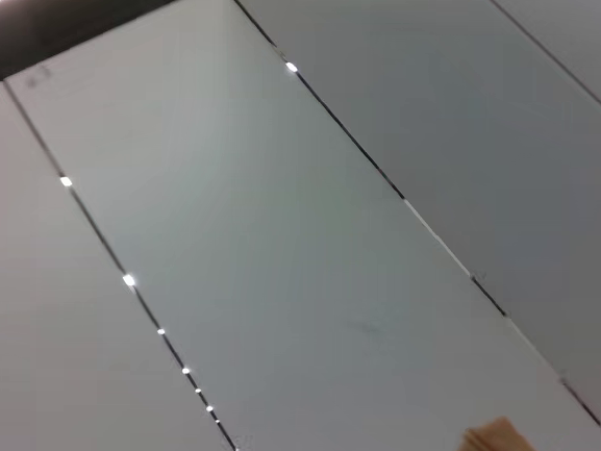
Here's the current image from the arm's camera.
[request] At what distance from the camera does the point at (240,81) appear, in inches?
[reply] It's roughly 39.6 inches from the lens.
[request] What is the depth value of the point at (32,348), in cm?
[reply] Its depth is about 84.8 centimeters.
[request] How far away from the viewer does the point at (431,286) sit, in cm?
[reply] Maybe 88.9 centimeters.
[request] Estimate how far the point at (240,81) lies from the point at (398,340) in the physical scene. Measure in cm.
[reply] My estimate is 47.2 centimeters.
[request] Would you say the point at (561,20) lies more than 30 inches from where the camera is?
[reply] No
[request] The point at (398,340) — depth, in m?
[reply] The camera is 0.861 meters from the point at (398,340).
